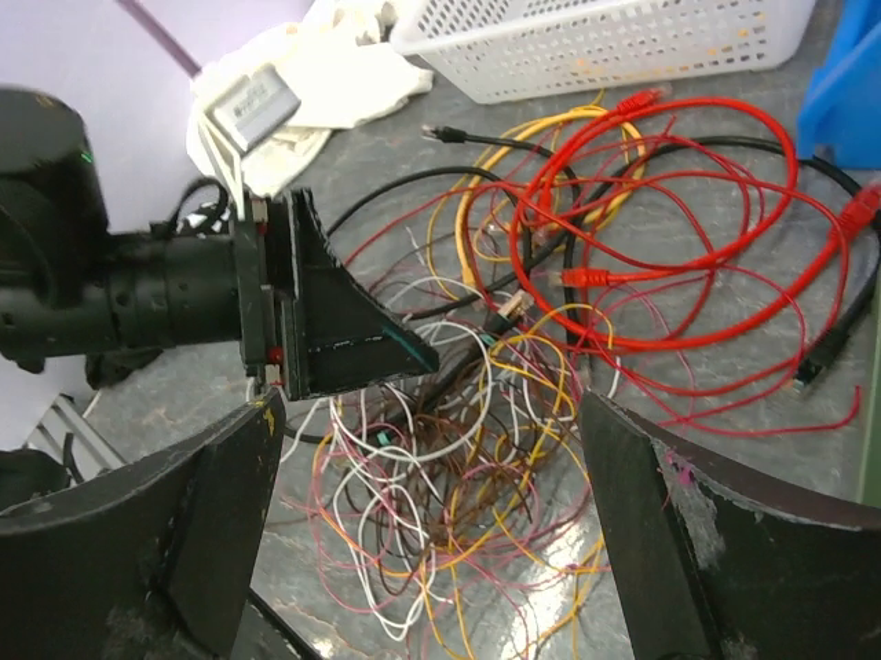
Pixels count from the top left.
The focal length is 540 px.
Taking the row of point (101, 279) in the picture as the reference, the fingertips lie below it.
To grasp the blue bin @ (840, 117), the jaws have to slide right.
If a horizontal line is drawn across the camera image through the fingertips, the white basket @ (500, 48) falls above it.
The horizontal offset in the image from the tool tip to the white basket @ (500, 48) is 6cm right.
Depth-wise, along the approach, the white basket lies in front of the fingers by 37cm.
